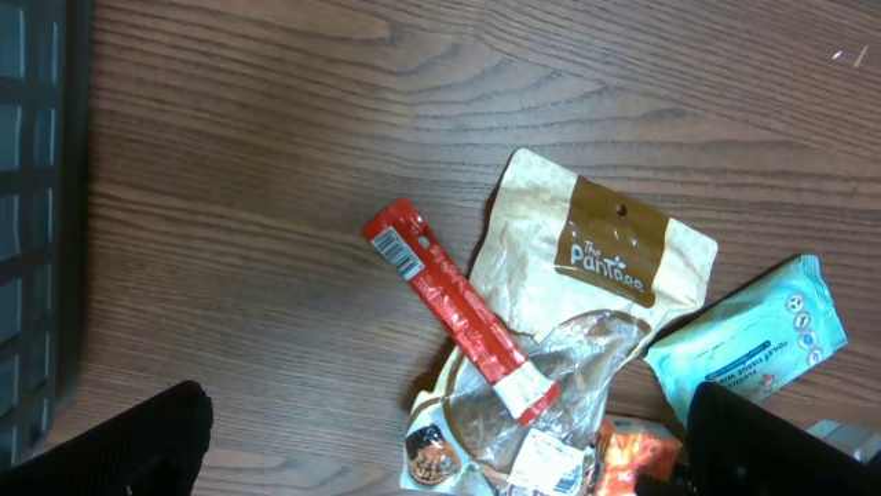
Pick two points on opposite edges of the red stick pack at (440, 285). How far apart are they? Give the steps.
Real size ≈ 15.7 cm
Endpoints: (381, 212), (543, 412)
Apparent size = √((543 - 381)² + (412 - 212)²) = 257 px
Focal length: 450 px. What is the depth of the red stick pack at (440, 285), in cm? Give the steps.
Distance from the camera = focal length · real size / apparent size = 450 · 15.7 / 257 = 27.5 cm
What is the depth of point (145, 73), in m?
0.236
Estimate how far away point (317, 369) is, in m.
0.285
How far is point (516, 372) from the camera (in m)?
0.271
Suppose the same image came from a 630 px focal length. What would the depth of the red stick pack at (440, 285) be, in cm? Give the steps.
Distance from the camera = focal length · real size / apparent size = 630 · 15.7 / 257 = 38.5 cm
